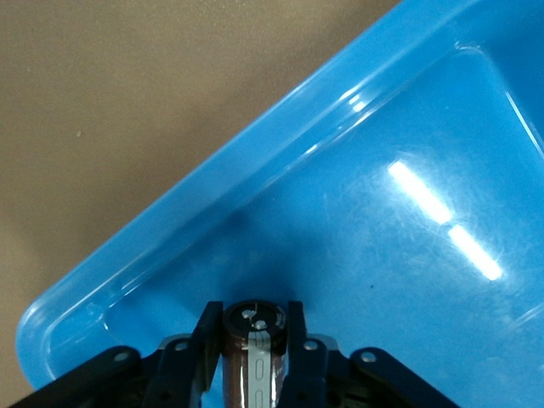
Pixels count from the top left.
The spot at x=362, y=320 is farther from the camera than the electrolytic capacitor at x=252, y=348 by 3.0 cm.
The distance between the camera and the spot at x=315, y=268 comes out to 15.5 cm.
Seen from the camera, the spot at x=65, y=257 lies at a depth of 16.5 cm.
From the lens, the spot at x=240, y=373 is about 13.3 cm away.
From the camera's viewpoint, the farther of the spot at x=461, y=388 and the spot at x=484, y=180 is the spot at x=461, y=388.
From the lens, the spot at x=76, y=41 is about 13.7 cm away.
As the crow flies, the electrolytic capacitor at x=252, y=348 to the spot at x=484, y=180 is 11.9 cm.
